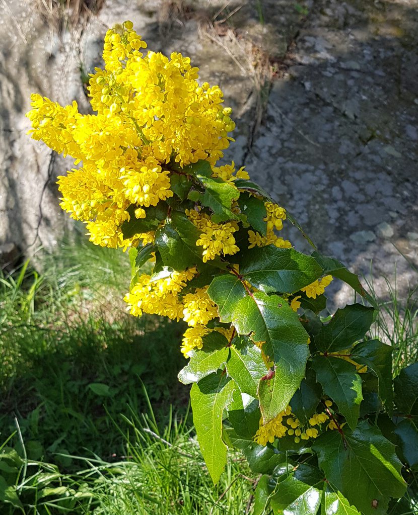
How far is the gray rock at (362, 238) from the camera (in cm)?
79.3
